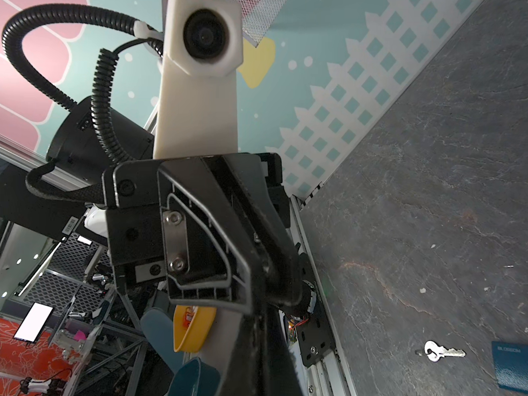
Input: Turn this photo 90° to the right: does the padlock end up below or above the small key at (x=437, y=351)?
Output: Below.
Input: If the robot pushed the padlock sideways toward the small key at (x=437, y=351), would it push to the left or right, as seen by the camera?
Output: Left.
